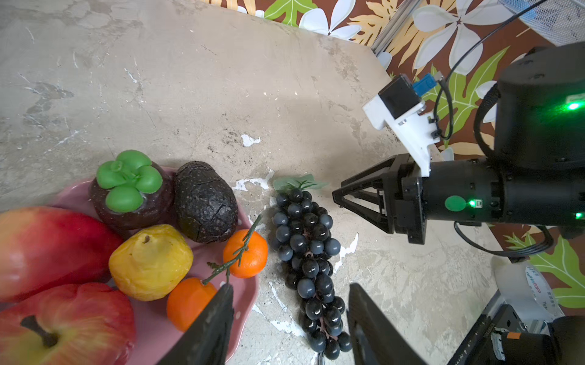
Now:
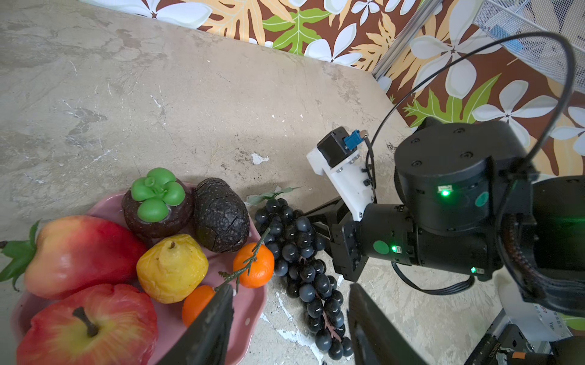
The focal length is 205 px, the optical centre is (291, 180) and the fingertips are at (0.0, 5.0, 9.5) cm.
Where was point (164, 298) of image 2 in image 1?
[143, 296]
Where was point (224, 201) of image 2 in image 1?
[207, 187]
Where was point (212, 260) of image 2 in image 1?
[197, 251]
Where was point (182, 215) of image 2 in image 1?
[161, 203]
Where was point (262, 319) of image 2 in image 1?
[254, 311]
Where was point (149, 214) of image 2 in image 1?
[119, 204]
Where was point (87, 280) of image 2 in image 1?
[47, 280]
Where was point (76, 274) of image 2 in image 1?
[32, 274]
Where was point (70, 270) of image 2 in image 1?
[23, 270]
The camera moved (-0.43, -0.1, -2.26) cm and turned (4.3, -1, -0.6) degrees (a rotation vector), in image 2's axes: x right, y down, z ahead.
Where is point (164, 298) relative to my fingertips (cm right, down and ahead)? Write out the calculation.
Same point in image 1: (143, 296)
Lens distortion: small
Corrected for the turn = (143, 296) rotated by (-4.3, 1, 0.6) degrees = (140, 314)
Parallax in x = 140 − 164 = -24 px
Pixels from centre = 140 − 291 = -151 px
Depth = (focal length × move right − pixels from centre × move ahead) ÷ parallax = (205 × (-0.43) − (-151) × (-2.26)) ÷ (-24) = (-88.15 − 341.26) ÷ (-24) = -429.41 ÷ (-24) = 17.9 cm
Right of the camera ≈ -11.0 cm
Down from the camera ≈ 9.7 cm
From the fingertips = (right, down, depth) − fingertips = (-11.0, 9.7, 17.9) − (0.0, 5.0, 9.5) = (-11.0, 4.7, 8.4) cm
Is that point where the fingertips would close? no
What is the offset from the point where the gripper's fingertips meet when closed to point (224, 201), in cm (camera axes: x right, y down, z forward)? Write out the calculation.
Same point in image 1: (207, 187)
Lens distortion: small
Corrected for the turn = (207, 187) rotated by (-4.3, 1, 0.6) degrees = (211, 202)
Parallax in x = 211 − 224 = -13 px
Pixels from centre = 211 − 291 = -80 px
Depth = (focal length × move right − pixels from centre × move ahead) ÷ parallax = (205 × (-0.43) − (-80) × (-2.26)) ÷ (-13) = (-88.15 − 180.8) ÷ (-13) = -268.95 ÷ (-13) = 20.7 cm
Right of the camera = (x − centre x) × depth ÷ focal length = (224 − 291) × 20.7 ÷ 205 = -6.8 cm
Down from the camera = (y − centre y) × depth ÷ focal length = (201 − 180) × 20.7 ÷ 205 = 2.1 cm
From the fingertips = (right, down, depth) − fingertips = (-6.8, 2.1, 20.7) − (0.0, 5.0, 9.5) = (-6.8, -2.9, 11.2) cm
Is that point where the fingertips would close? no
